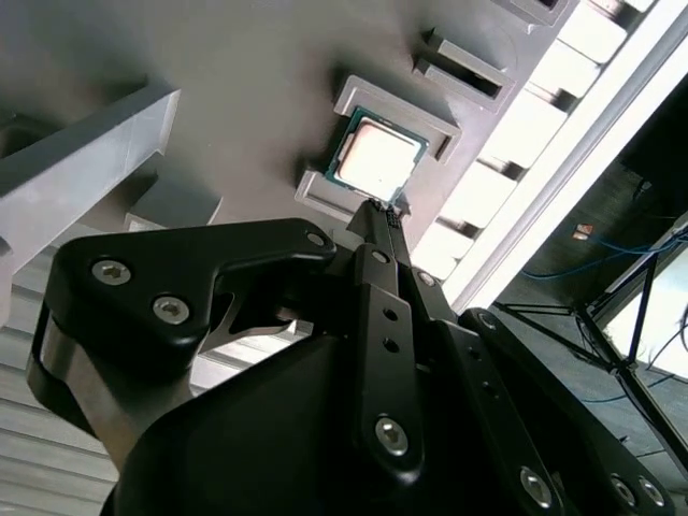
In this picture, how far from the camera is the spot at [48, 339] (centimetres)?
Around 7.8cm.
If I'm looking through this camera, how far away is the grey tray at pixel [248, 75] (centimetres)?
That's 19.1cm.
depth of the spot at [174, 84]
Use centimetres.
Roughly 19.3cm from the viewpoint.
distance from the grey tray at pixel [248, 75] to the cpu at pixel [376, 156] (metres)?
Somewhere around 0.068m.
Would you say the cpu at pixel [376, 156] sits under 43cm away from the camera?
yep
